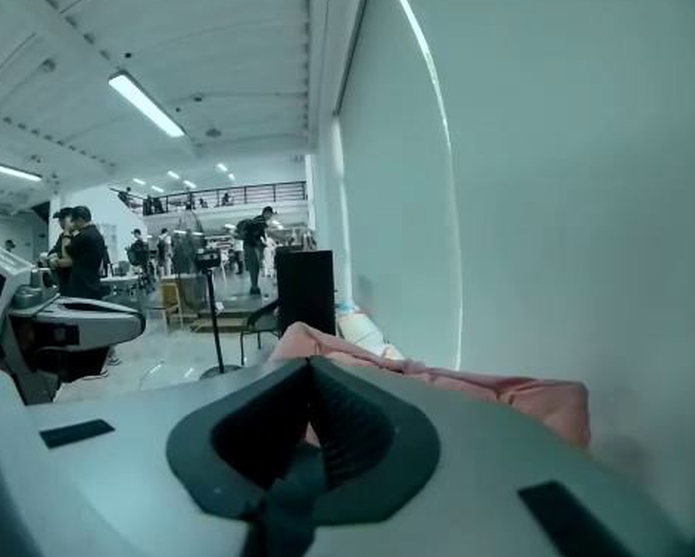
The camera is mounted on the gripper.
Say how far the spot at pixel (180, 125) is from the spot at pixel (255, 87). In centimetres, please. 100.0 cm
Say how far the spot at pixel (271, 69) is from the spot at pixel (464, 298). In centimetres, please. 257.1 cm
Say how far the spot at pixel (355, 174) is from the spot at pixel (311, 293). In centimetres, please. 110.1 cm
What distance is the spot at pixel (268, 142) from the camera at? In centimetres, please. 292.4 cm
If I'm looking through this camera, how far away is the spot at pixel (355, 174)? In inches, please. 71.3 in
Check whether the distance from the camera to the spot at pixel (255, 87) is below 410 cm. Yep
